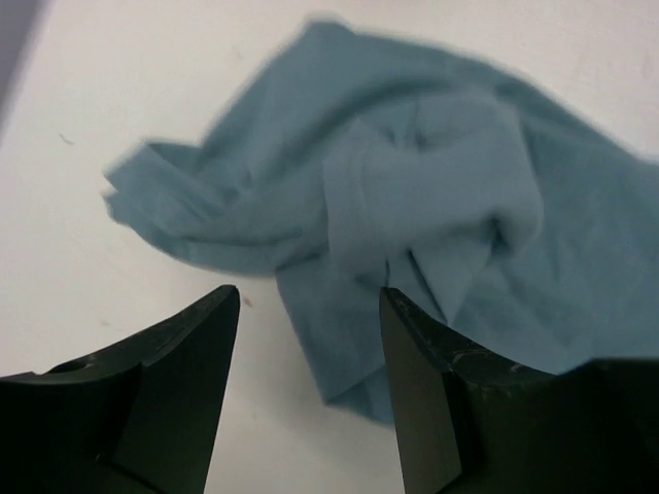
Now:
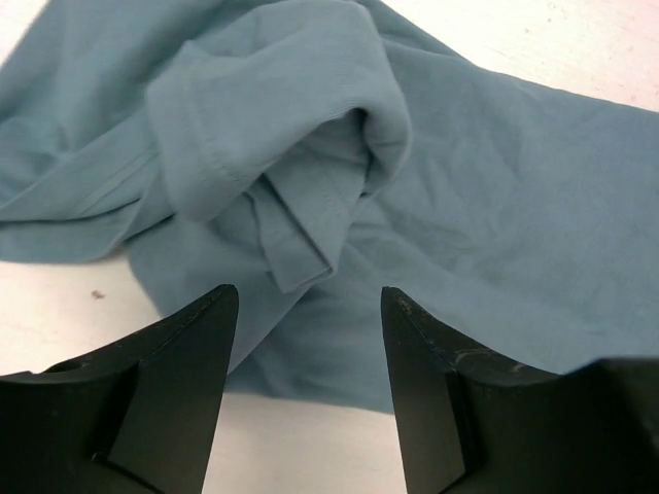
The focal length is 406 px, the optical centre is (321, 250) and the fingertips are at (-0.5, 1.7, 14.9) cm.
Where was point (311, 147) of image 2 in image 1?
[448, 227]
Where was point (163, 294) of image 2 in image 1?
[299, 313]
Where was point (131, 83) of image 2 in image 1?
[307, 143]
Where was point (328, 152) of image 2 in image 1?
[462, 231]
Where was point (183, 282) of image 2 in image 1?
[317, 308]
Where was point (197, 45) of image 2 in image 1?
[362, 121]
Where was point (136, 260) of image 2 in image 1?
[282, 281]
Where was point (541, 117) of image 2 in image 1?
out of view
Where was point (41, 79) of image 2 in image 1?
[240, 132]
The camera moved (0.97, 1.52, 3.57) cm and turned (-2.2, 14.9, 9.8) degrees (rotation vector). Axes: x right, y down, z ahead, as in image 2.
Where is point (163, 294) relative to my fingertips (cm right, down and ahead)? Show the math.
In image 1: (299, 313)
Lens distortion: small
Corrected for the turn = (299, 313) rotated by (2.2, -14.9, -9.8) degrees = (201, 312)
Parallax in x = 201 - 163 = 38 px
Pixels from centre = 201 - 321 = -120 px
Depth = (focal length · move right - pixels from centre · move ahead) / parallax = (406 · 0.97 - (-120) · 3.57) / 38 = (393.82 - (-428.4)) / 38 = 822.22 / 38 = 21.6 cm
Right of the camera = (x - centre x) · depth / focal length = (163 - 321) · 21.6 / 406 = -8.4 cm
Down from the camera = (y - centre y) · depth / focal length = (294 - 250) · 21.6 / 406 = 2.3 cm
From the fingertips = (right, down, depth) - fingertips = (-8.4, 2.3, 21.6) - (-0.5, 1.7, 14.9) = (-7.9, 0.6, 6.7) cm
Is that point where the fingertips would close? no
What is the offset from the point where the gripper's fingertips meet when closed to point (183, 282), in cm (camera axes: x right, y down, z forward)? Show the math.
In image 1: (317, 308)
Lens distortion: small
Corrected for the turn = (317, 308) rotated by (2.2, -14.9, -9.8) degrees = (219, 303)
Parallax in x = 219 - 183 = 36 px
Pixels from centre = 219 - 321 = -102 px
Depth = (focal length · move right - pixels from centre · move ahead) / parallax = (406 · 0.97 - (-102) · 3.57) / 36 = (393.82 - (-364.14)) / 36 = 757.96 / 36 = 21.1 cm
Right of the camera = (x - centre x) · depth / focal length = (183 - 321) · 21.1 / 406 = -7.2 cm
Down from the camera = (y - centre y) · depth / focal length = (282 - 250) · 21.1 / 406 = 1.7 cm
From the fingertips = (right, down, depth) - fingertips = (-7.2, 1.7, 21.1) - (-0.5, 1.7, 14.9) = (-6.7, 0.0, 6.2) cm
Is that point where the fingertips would close? no
